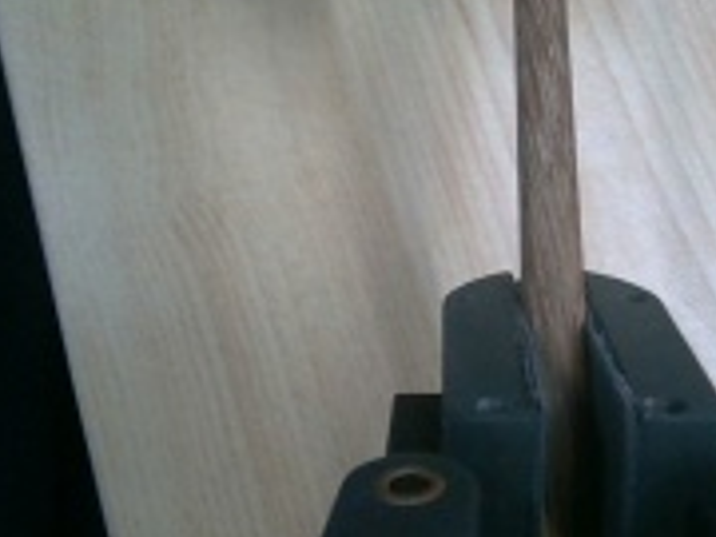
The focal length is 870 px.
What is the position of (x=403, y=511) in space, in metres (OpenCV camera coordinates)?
(0.004, 0.019, 0.068)

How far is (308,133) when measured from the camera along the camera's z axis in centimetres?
16.0

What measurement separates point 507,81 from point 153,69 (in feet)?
0.214

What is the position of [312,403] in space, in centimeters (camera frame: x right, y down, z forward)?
(-0.7, 2.3, 14.7)

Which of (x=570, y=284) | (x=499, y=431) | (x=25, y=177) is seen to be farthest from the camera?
(x=25, y=177)

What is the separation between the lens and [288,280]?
0.153 m

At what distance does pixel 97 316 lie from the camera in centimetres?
15.3

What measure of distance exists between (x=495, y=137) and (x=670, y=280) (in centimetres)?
4.1

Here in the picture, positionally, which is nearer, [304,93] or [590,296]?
[590,296]

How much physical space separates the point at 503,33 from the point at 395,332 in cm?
6.1

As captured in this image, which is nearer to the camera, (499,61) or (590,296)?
(590,296)

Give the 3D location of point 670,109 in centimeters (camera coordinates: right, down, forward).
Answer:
(5.9, -3.0, 15.7)

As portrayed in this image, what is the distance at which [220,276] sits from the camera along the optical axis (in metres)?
0.154

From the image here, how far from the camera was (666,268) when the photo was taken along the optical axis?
0.488 ft

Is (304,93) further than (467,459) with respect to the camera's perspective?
Yes

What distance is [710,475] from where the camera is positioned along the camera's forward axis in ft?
0.233

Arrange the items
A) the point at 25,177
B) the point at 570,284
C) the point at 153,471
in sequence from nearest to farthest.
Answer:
1. the point at 570,284
2. the point at 153,471
3. the point at 25,177

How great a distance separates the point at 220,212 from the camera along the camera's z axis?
6.18 inches

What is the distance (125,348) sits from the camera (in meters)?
0.152

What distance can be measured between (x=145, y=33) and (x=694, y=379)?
12.6 cm

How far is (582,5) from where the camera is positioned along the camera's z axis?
164 millimetres

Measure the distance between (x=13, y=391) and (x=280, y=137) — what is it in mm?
67
